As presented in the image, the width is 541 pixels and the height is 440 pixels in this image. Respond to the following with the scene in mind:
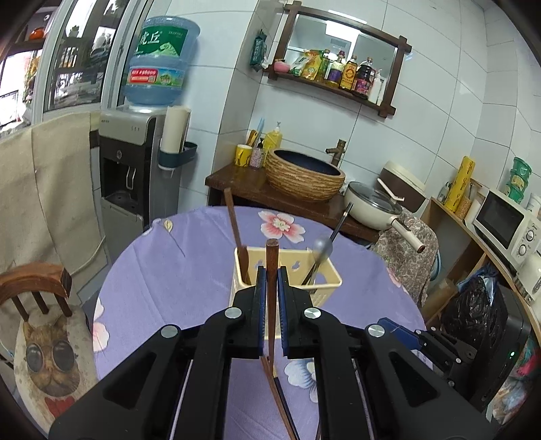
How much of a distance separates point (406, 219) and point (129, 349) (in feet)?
3.430

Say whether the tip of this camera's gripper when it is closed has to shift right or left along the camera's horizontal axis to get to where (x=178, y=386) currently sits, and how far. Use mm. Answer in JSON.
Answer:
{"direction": "left", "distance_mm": 32}

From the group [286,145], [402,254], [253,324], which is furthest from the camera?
[286,145]

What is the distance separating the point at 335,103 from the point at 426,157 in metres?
0.675

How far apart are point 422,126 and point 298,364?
135.7 cm

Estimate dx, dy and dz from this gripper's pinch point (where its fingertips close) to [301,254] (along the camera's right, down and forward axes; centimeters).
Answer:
(4.7, 1.8, 18.1)

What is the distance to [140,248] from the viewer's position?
0.399m

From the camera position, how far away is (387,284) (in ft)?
1.656

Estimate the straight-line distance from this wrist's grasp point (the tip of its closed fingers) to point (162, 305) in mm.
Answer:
290

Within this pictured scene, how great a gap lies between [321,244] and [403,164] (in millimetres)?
1134

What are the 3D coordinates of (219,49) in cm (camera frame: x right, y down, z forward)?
(-21.5, -71.3, 64.1)

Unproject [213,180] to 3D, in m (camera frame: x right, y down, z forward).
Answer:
(-0.243, -0.163, 0.854)

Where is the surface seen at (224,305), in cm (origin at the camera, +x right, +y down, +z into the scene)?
(-8.6, 16.1, 35.8)

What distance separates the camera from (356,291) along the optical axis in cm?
47.1

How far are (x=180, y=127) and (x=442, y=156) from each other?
1474mm

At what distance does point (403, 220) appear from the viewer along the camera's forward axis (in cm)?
81.3

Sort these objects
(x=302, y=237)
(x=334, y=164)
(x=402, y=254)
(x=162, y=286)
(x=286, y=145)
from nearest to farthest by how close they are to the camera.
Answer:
(x=162, y=286) < (x=302, y=237) < (x=402, y=254) < (x=334, y=164) < (x=286, y=145)

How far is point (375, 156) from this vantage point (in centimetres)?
109.4

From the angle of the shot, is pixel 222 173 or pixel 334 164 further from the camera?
pixel 334 164

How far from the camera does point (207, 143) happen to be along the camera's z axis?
2.791 feet

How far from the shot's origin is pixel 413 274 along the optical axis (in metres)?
0.829

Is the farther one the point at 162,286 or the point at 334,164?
the point at 334,164

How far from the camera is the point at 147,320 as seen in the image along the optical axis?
27.5 centimetres

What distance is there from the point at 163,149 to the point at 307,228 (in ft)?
1.943

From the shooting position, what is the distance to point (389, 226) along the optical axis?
2.628 feet

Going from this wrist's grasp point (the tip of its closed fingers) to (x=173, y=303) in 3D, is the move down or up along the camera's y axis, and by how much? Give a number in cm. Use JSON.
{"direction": "down", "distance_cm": 11.8}

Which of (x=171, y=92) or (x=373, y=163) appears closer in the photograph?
(x=171, y=92)
